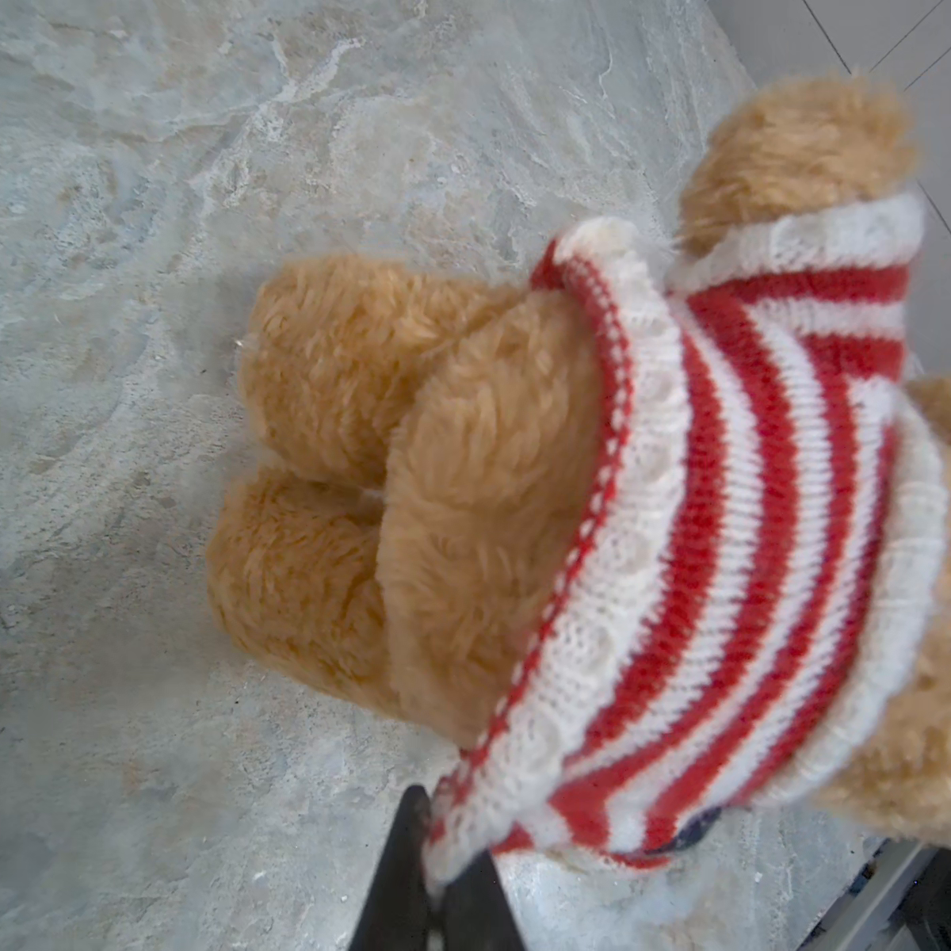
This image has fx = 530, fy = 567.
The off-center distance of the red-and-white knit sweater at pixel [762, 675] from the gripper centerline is 5.4 cm to the right.
